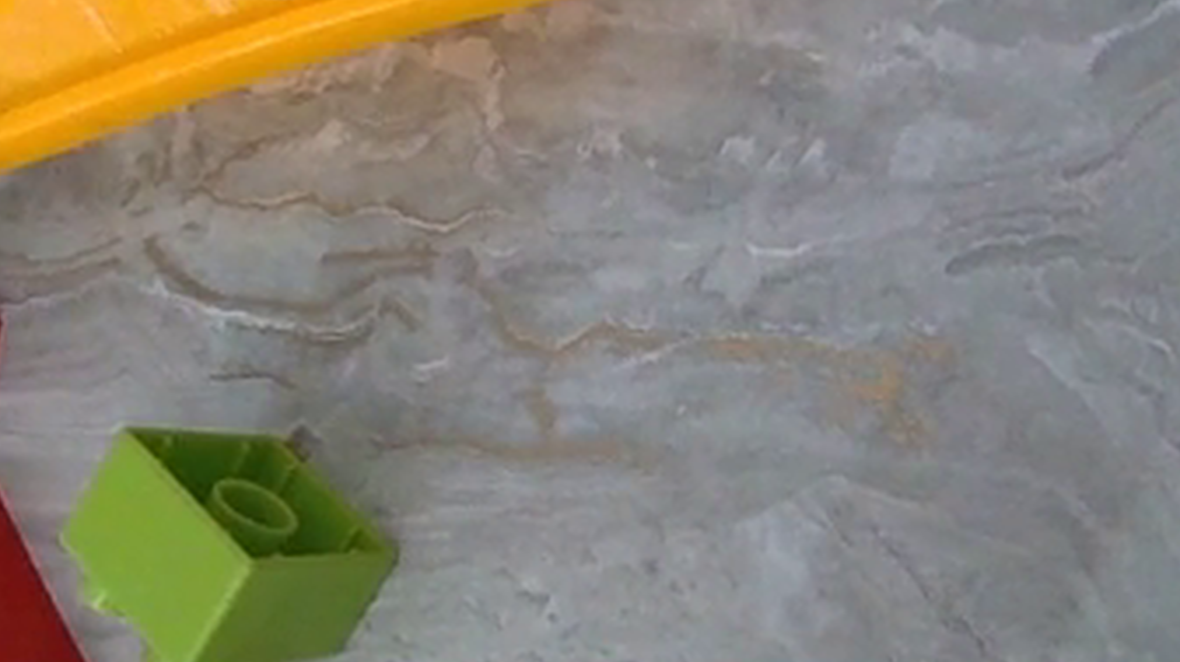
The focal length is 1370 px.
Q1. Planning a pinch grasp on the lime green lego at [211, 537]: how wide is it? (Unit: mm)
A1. About 42 millimetres across.

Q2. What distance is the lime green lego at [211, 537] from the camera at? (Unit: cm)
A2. Estimated at 18.1 centimetres.

